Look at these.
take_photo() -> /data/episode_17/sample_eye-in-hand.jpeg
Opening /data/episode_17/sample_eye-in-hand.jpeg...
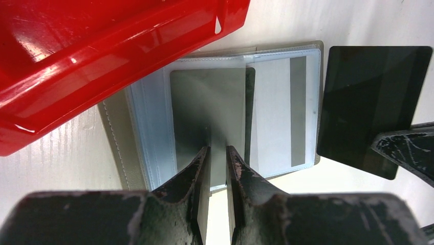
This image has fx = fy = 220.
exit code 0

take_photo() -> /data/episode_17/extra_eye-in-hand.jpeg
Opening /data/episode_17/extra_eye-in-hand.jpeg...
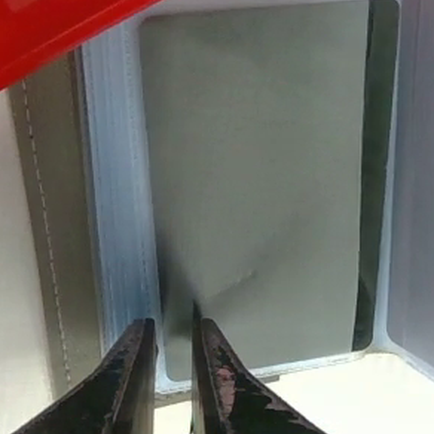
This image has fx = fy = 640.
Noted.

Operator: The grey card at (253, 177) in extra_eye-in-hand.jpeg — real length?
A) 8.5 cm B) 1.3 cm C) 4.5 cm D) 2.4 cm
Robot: A
